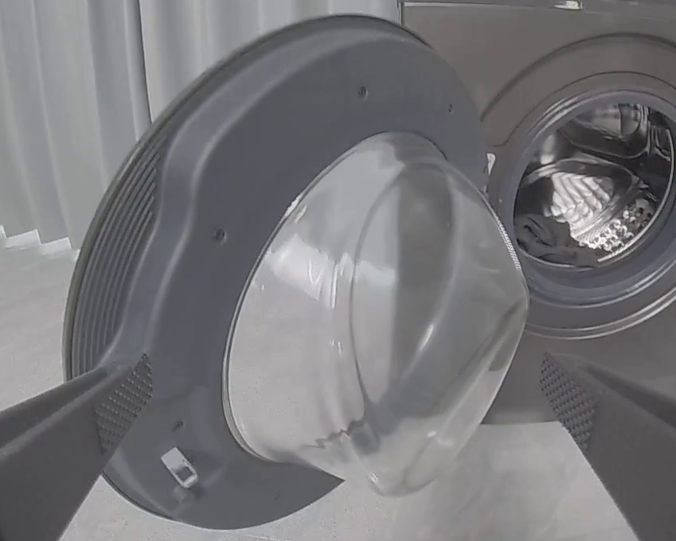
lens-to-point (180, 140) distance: 19.0 cm
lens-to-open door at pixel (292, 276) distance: 25.0 cm
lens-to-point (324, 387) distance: 26.1 cm
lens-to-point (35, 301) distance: 108.1 cm
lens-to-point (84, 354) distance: 20.0 cm
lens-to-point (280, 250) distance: 24.6 cm
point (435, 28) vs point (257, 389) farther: Point (435, 28)
